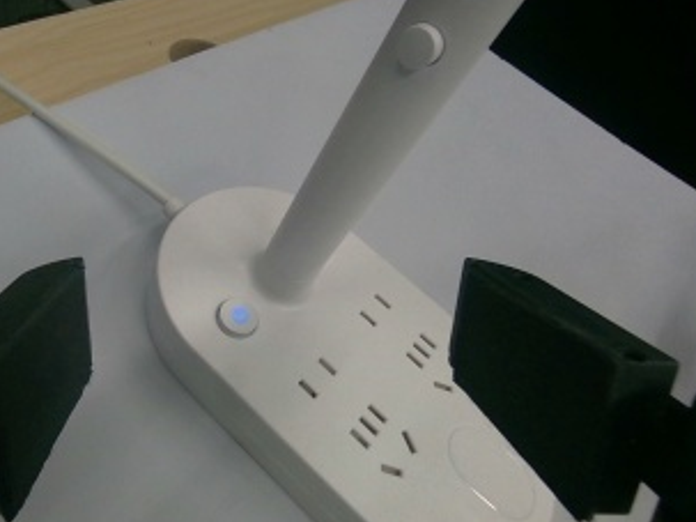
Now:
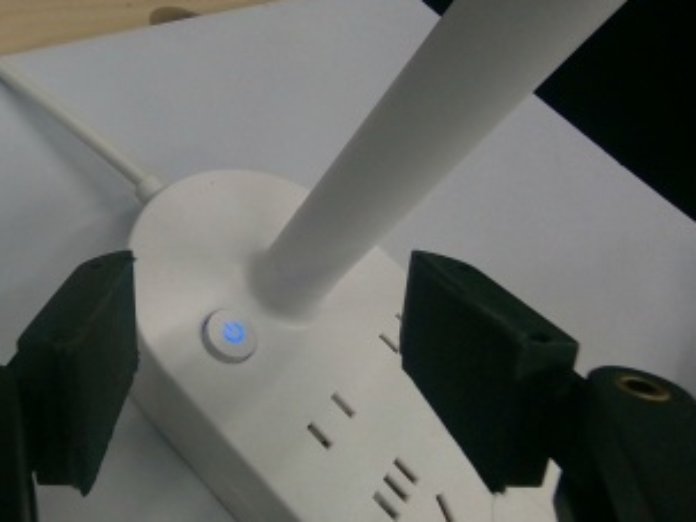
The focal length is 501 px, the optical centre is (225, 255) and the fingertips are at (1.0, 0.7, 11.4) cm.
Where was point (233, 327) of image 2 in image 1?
[240, 311]
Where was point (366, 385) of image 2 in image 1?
[347, 351]
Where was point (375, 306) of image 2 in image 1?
[357, 288]
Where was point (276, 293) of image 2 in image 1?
[272, 282]
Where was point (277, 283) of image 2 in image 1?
[272, 274]
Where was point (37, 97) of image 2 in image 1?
[81, 140]
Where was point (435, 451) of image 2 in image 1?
[402, 400]
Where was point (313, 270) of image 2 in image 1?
[297, 264]
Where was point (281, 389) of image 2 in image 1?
[278, 356]
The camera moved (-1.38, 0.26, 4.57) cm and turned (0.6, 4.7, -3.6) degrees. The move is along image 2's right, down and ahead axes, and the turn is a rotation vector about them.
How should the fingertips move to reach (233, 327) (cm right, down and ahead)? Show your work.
Same point in image 1: (240, 311)
Lens distortion: small
With the camera's turn undone = (240, 311) rotated by (-0.6, -4.7, 3.6) degrees = (195, 316)
Disparity in x = 195 - 233 = -38 px
Pixels from centre = 195 - 225 = -30 px
Depth = (focal length * move right - pixels from centre * move ahead) / disparity = (501 * (-1.38) - (-30) * 4.57) / (-38) = (-691.38 - (-137.1)) / (-38) = -554.28 / (-38) = 14.6 cm
Right of the camera = (x - centre x) * depth / focal length = (233 - 225) * 14.6 / 501 = 0.2 cm
Down from the camera = (y - centre y) * depth / focal length = (327 - 255) * 14.6 / 501 = 2.1 cm
From the fingertips = (right, down, depth) - fingertips = (0.2, 2.1, 14.6) - (1.0, 0.7, 11.4) = (-0.8, 1.4, 3.2) cm
Is that point where the fingertips would close? no
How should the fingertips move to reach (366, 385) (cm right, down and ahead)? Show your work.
Same point in image 1: (347, 351)
Lens distortion: small
With the camera's turn undone = (347, 351) rotated by (-0.6, -4.7, 3.6) degrees = (298, 361)
Disparity in x = 298 - 366 = -68 px
Pixels from centre = 298 - 225 = 73 px
Depth = (focal length * move right - pixels from centre * move ahead) / disparity = (501 * (-1.38) - 73 * 4.57) / (-68) = (-691.38 - 333.61) / (-68) = -1024.99 / (-68) = 15.1 cm
Right of the camera = (x - centre x) * depth / focal length = (366 - 225) * 15.1 / 501 = 4.2 cm
Down from the camera = (y - centre y) * depth / focal length = (385 - 255) * 15.1 / 501 = 3.9 cm
From the fingertips = (right, down, depth) - fingertips = (4.2, 3.9, 15.1) - (1.0, 0.7, 11.4) = (3.2, 3.2, 3.7) cm
Is that point where the fingertips would close? no
